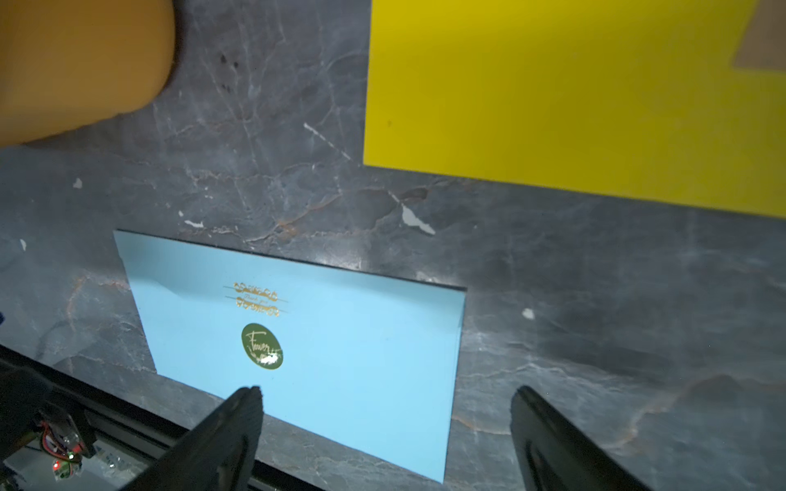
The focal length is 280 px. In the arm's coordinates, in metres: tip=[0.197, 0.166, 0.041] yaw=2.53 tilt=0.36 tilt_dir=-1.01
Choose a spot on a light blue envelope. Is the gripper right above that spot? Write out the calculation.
Light blue envelope: pixel (345, 341)
Where the gripper would land: (412, 336)
Error right in the picture ≈ -0.034 m
Error up in the picture ≈ -0.012 m
Picture right, in the arm's axes = (cos(yaw), sin(yaw)) = (cos(2.53), sin(2.53)) = (-0.819, 0.574)
Picture up, in the arm's axes = (-sin(yaw), cos(yaw)) = (-0.574, -0.819)
Move = error right · picture right + error up · picture up = -0.034 · (-0.819, 0.574) + (-0.012) · (-0.574, -0.819) = (0.035, -0.010) m
New position = tip + move = (0.197, 0.166) + (0.035, -0.010) = (0.232, 0.156) m
Distance to move = √(0.035² + (-0.010)²) = 0.036 m
Lined up (within 0.02 m)? 0.036 ≥ 0.02, so no
